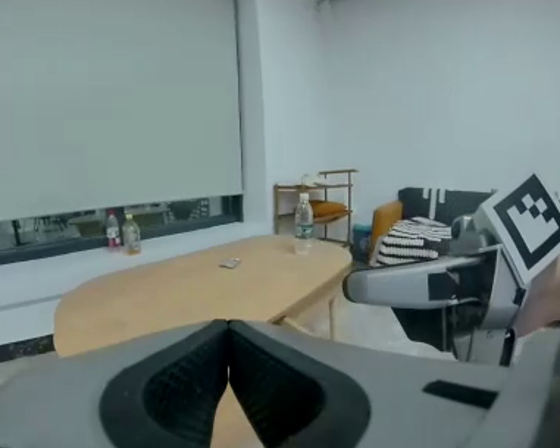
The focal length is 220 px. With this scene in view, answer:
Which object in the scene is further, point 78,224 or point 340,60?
point 340,60

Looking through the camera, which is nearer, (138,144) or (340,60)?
(138,144)

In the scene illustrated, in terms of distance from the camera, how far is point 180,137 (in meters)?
1.200

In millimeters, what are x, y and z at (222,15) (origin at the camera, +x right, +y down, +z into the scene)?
(-352, -1606, 1271)

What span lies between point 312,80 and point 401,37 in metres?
0.970

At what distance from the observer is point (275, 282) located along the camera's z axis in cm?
64.0

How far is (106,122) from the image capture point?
849 millimetres

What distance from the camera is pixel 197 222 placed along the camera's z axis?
60.19 inches

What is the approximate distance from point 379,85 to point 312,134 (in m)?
0.837

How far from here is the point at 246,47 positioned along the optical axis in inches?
54.95

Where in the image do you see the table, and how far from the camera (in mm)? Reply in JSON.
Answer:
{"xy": [199, 288], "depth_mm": 576}

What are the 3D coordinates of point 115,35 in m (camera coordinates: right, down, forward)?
(-0.840, -1.050, 0.761)

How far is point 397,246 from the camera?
4.713 feet

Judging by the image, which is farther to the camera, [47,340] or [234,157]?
[234,157]

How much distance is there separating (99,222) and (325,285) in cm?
123.5

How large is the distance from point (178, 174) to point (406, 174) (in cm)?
190.7

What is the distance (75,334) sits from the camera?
1.017ft

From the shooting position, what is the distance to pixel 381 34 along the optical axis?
1716mm
